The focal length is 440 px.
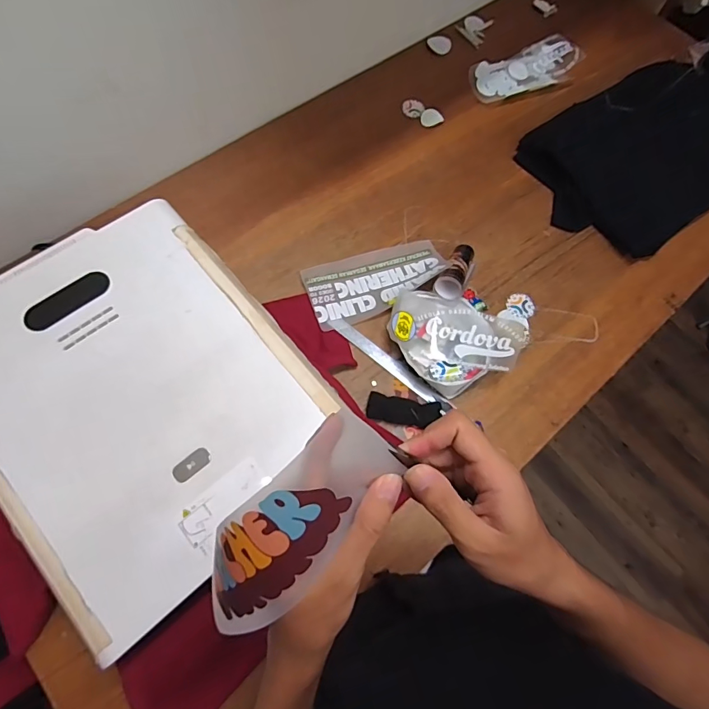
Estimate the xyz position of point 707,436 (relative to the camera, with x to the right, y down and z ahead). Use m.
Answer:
(1.317, 0.306, 1.644)

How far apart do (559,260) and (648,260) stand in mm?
196

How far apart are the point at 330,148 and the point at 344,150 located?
3.4 cm

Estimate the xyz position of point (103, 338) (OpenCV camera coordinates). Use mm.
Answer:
(-351, -22, 618)

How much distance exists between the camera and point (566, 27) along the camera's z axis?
1239 millimetres

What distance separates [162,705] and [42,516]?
294 mm

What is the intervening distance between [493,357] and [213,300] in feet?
1.578

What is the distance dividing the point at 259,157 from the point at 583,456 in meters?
1.443

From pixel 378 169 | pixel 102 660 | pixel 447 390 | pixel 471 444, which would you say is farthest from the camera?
pixel 378 169

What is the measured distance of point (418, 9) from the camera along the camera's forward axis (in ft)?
3.634

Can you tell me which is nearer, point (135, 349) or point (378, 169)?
point (135, 349)

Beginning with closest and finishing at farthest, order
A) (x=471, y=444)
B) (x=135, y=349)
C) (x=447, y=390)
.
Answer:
1. (x=471, y=444)
2. (x=135, y=349)
3. (x=447, y=390)

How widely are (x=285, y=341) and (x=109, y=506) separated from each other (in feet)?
0.998

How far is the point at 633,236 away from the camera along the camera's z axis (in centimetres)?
93.9

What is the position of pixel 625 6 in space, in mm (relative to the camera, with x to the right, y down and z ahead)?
(769, -987, 1250)

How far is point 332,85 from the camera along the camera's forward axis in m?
1.101

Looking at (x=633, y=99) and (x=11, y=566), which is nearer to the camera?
(x=11, y=566)

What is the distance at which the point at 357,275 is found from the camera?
2.885ft

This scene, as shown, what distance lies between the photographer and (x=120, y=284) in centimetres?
64.4

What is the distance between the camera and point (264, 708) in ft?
0.881

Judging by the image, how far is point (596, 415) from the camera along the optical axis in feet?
5.381

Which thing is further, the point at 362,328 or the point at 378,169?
the point at 378,169

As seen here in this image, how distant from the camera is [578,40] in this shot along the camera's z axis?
1210mm
